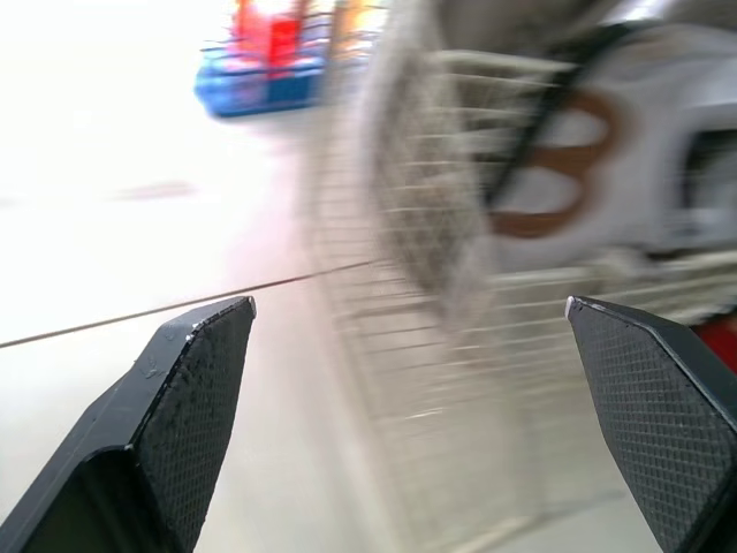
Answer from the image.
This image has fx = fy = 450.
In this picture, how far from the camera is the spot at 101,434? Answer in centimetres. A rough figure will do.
6 centimetres
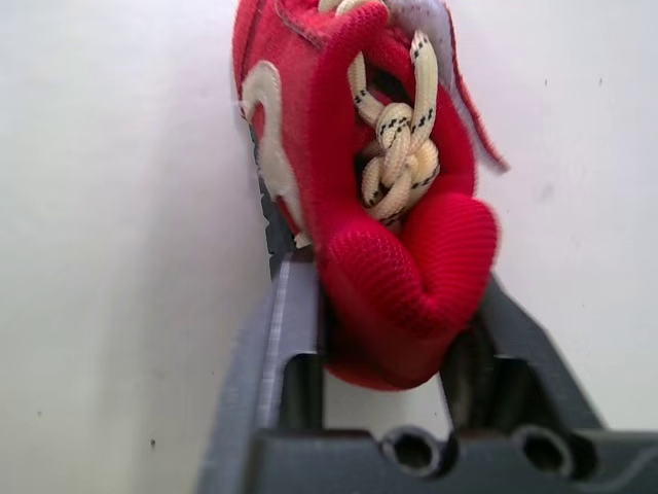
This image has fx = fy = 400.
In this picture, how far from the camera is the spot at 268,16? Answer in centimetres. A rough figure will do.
10 centimetres
